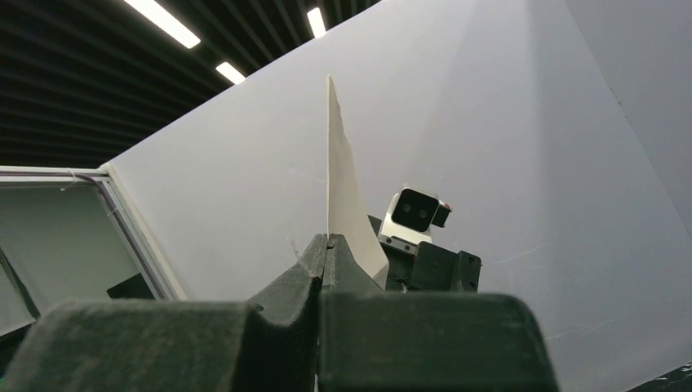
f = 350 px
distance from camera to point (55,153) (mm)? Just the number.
2881

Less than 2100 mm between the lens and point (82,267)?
no

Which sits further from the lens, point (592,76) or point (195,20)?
point (195,20)

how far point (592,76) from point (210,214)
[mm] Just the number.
869

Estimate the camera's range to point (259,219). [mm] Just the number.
792

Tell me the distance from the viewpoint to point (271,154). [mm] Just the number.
784

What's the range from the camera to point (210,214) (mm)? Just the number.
801

